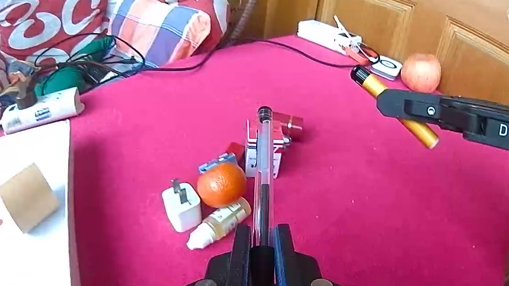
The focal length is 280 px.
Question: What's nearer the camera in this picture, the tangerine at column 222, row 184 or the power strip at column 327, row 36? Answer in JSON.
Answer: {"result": "tangerine"}

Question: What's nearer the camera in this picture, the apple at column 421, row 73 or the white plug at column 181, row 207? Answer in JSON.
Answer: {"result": "white plug"}

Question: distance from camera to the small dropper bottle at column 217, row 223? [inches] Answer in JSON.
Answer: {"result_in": 8.5}

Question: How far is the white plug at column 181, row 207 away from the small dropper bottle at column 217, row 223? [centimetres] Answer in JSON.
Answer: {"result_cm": 3.1}

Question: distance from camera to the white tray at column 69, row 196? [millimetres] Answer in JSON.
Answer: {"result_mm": 199}

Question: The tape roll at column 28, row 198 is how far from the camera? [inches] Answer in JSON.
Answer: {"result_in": 7.0}

